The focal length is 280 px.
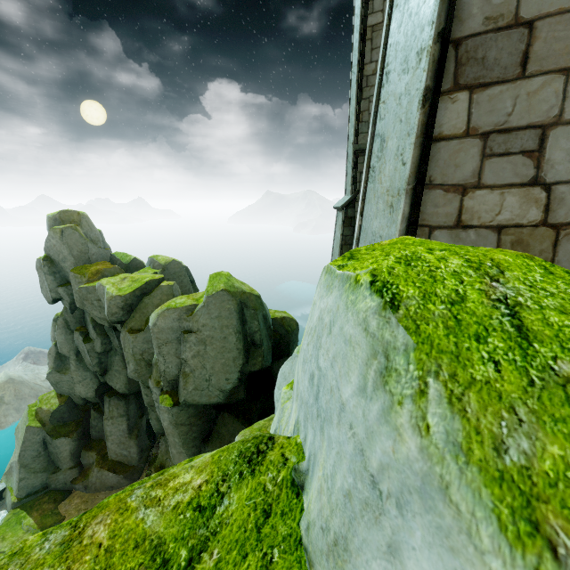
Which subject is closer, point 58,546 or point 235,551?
point 235,551

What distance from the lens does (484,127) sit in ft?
7.45

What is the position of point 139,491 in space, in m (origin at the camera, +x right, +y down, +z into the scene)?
(-0.71, 1.01, 1.39)

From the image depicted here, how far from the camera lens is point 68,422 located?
2234 centimetres

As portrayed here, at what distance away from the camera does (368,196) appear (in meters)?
3.08

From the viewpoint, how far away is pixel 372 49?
31.2 ft

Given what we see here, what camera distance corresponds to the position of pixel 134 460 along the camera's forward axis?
72.2 ft

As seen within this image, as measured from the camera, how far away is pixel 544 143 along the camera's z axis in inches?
84.0

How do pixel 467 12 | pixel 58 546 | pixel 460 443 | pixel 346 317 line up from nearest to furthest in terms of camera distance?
1. pixel 460 443
2. pixel 346 317
3. pixel 58 546
4. pixel 467 12

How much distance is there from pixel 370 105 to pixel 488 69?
908 cm

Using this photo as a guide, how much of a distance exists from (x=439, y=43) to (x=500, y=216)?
1.43 m

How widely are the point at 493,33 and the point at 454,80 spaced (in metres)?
0.35

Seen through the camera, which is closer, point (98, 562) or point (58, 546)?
point (98, 562)

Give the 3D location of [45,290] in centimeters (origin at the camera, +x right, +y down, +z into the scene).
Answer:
(-1651, 40, 1967)

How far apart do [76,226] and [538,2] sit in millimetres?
23103

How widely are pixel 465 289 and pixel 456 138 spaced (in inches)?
85.2

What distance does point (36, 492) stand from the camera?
20.8 meters

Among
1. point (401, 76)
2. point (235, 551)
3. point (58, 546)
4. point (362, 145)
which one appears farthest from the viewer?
point (362, 145)

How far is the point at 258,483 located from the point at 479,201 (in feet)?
8.54

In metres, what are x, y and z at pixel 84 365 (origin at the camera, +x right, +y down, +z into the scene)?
(-14.62, 5.87, 20.75)

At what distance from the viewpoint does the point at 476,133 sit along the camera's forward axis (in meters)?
2.30

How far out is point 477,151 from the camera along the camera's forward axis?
232 centimetres

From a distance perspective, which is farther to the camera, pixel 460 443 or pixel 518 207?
pixel 518 207
